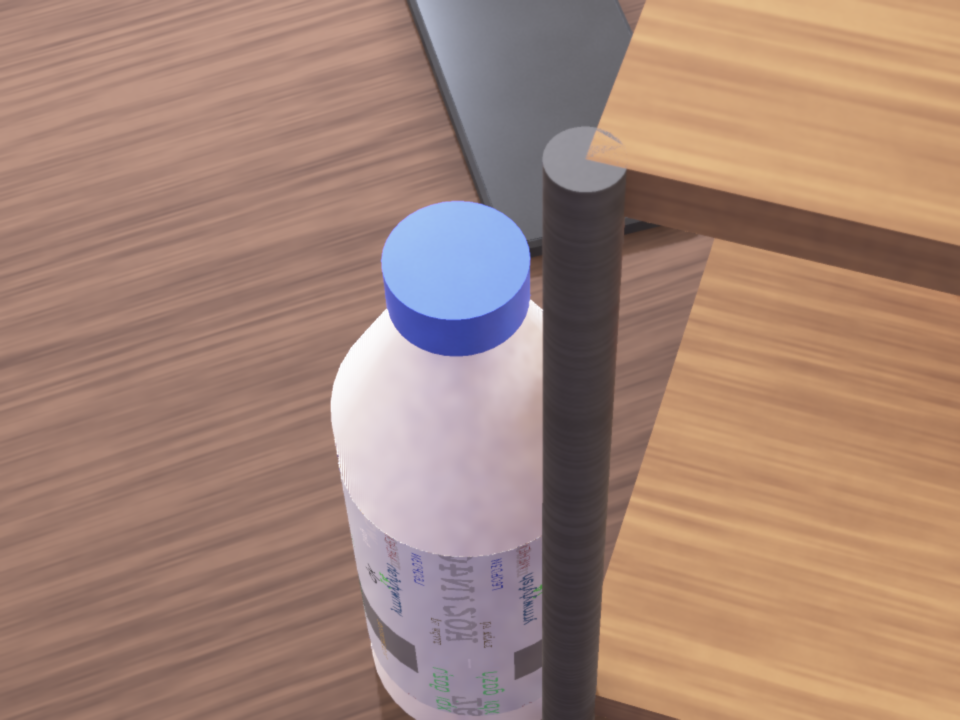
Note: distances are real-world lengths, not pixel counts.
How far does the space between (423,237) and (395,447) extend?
4.9 centimetres

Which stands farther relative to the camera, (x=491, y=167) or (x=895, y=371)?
(x=491, y=167)

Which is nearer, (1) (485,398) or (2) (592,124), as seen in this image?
(1) (485,398)

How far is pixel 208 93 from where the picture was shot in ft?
2.083

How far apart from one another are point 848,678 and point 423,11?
0.365 m

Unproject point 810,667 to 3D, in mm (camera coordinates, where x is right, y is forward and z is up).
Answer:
(61, 338, -56)

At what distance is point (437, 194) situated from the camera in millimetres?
607

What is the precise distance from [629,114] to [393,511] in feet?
0.661

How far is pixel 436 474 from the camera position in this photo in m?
0.395

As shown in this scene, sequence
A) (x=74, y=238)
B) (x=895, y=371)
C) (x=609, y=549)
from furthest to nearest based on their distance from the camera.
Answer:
(x=74, y=238), (x=609, y=549), (x=895, y=371)

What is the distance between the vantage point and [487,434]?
1.279 feet

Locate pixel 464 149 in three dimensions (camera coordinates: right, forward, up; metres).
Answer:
(-0.005, 0.609, 0.070)

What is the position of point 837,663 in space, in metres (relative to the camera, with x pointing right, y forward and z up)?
(0.066, 0.338, -0.056)

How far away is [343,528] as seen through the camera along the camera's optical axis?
53.8cm

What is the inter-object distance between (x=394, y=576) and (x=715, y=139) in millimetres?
237

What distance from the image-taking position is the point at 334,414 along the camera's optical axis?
1.357ft

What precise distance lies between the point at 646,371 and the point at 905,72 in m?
0.347

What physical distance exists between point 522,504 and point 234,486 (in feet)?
0.550

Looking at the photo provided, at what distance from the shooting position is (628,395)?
1.840ft

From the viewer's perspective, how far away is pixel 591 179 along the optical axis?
0.212m

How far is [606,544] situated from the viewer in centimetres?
53.2

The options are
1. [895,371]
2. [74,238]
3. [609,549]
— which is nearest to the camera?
[895,371]
